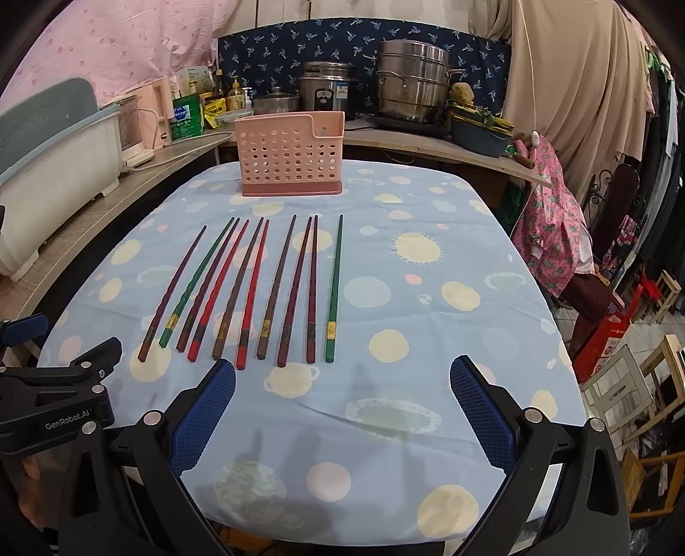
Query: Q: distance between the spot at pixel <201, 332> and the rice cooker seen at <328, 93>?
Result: 970 mm.
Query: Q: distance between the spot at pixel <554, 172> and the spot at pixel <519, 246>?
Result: 364 mm.
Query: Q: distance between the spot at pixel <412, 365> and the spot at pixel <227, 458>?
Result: 168 mm.
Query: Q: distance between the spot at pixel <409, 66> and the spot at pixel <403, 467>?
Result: 1012 mm.
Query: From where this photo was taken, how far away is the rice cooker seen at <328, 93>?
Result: 804 mm.
